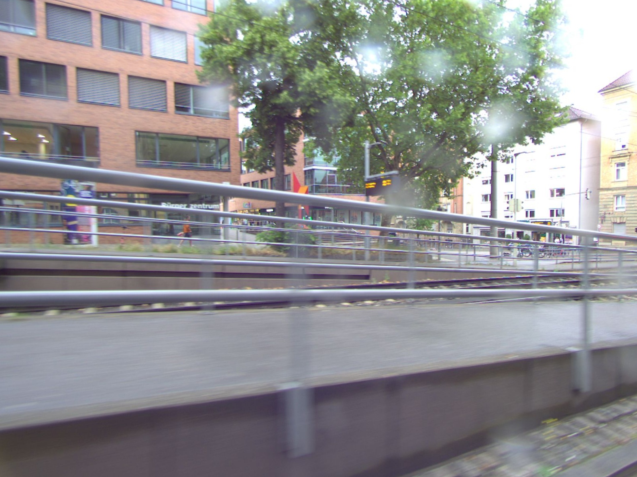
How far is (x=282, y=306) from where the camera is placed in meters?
8.48

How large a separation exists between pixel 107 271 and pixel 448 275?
11059mm

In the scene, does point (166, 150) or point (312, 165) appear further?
point (312, 165)

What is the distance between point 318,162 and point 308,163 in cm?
113

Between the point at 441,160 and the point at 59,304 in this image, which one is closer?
the point at 59,304

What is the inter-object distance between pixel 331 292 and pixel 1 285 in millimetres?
7081

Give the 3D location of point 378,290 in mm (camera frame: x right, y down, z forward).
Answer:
(1526, 1283, 10006)

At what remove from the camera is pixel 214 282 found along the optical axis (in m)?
10.6

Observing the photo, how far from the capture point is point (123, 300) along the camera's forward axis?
28.4 feet

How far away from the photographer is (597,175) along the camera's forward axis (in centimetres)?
5042

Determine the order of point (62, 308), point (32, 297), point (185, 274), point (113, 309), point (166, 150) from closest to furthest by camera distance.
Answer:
1. point (113, 309)
2. point (62, 308)
3. point (32, 297)
4. point (185, 274)
5. point (166, 150)

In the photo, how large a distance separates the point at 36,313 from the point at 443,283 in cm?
1073

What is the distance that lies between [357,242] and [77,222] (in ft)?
75.0

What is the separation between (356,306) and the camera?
8.55 m

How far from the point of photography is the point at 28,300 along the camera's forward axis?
7.88 meters

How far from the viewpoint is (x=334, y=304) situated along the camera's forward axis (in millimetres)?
8665

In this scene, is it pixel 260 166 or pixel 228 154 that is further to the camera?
pixel 228 154

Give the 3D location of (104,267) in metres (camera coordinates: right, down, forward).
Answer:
(-5.06, 0.65, 9.47)

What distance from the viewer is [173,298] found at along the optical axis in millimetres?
9003

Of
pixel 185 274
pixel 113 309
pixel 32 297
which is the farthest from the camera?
pixel 185 274

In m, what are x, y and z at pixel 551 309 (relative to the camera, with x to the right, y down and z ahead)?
(2.86, 0.84, 4.78)

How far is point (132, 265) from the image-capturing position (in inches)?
381

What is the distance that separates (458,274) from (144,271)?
427 inches
